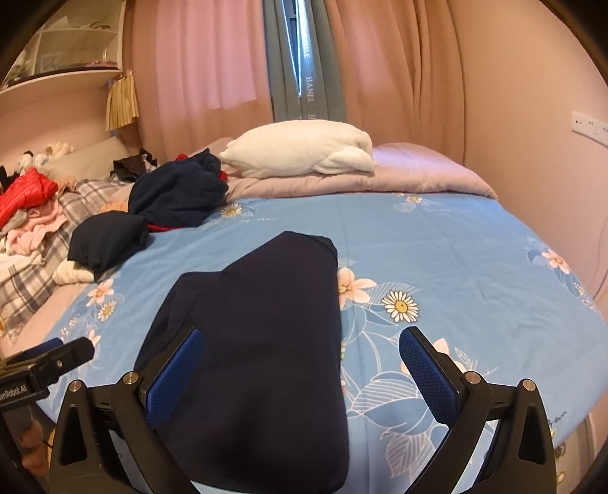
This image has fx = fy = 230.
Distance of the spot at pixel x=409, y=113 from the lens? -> 1.147 m.
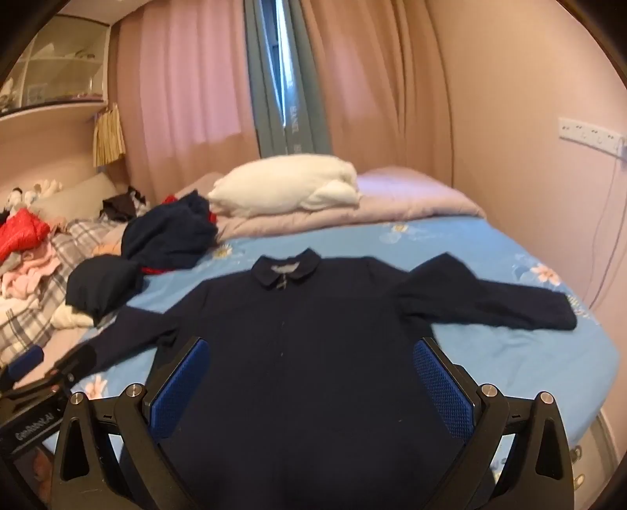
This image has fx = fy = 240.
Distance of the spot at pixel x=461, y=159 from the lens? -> 1.267 m.
